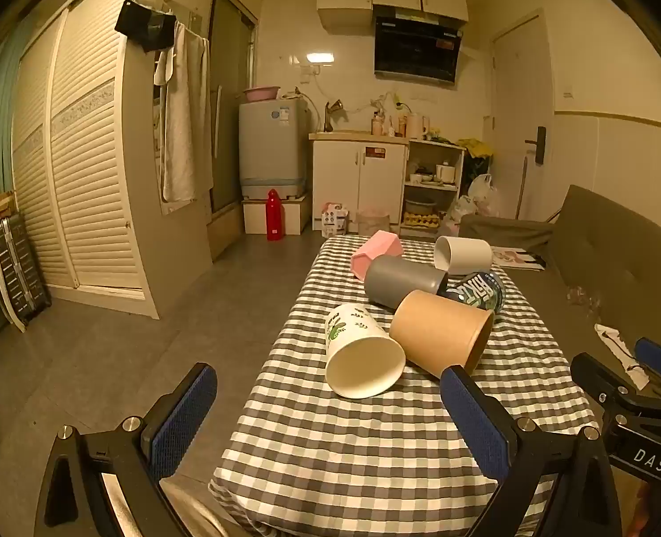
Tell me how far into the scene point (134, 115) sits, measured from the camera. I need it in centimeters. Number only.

75.1

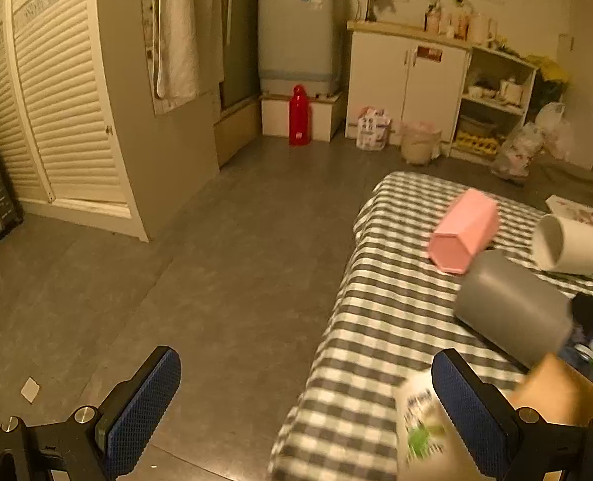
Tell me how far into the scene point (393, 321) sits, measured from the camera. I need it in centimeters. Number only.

24.2

